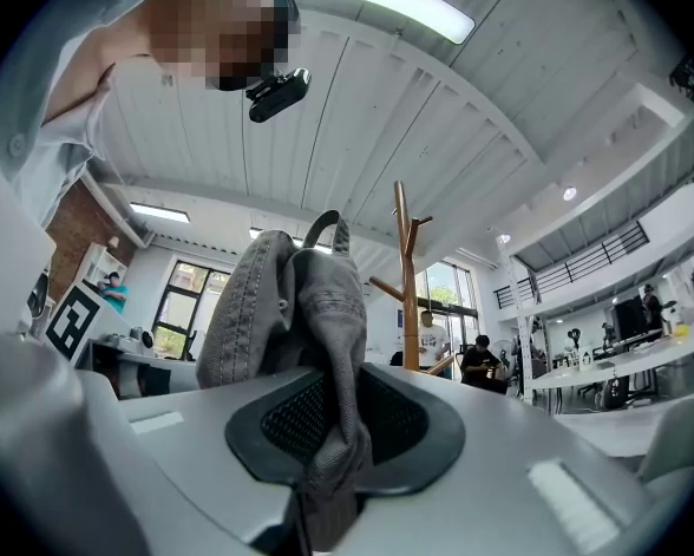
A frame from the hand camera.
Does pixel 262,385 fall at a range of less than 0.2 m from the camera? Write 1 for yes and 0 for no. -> 1
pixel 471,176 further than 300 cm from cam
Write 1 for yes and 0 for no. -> 0
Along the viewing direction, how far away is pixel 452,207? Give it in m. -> 1.935 m
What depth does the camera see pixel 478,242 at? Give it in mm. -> 4892 mm
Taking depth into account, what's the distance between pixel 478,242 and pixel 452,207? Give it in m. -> 4.144 m
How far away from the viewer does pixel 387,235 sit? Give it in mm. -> 2533 mm
